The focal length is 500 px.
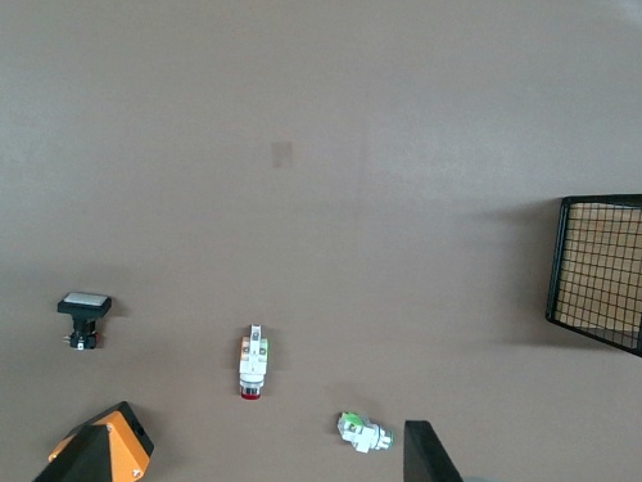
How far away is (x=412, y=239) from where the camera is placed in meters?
0.611

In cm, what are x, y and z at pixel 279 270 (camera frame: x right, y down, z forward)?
(-5.0, 3.5, 59.1)

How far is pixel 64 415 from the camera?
0.568 m

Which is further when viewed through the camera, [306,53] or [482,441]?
[482,441]

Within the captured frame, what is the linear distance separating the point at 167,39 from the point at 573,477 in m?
0.745

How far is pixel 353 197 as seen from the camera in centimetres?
59.7

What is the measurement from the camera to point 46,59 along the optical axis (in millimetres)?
537

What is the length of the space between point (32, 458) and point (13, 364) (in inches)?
4.58

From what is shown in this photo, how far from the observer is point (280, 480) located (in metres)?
0.611

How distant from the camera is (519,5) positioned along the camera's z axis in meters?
0.607

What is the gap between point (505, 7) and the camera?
0.605 metres

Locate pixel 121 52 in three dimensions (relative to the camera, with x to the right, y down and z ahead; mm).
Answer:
(-225, -213, 547)

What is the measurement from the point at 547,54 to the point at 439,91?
0.142 metres

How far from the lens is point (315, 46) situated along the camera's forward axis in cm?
57.7

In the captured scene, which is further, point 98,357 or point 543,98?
point 543,98

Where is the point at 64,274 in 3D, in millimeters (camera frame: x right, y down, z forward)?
(-296, 39, 557)

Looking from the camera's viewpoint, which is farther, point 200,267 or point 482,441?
point 482,441

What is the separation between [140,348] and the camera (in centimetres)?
57.5

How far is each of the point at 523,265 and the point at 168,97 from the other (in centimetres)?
47.3

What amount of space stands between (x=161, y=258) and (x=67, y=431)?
0.236m

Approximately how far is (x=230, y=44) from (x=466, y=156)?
308mm
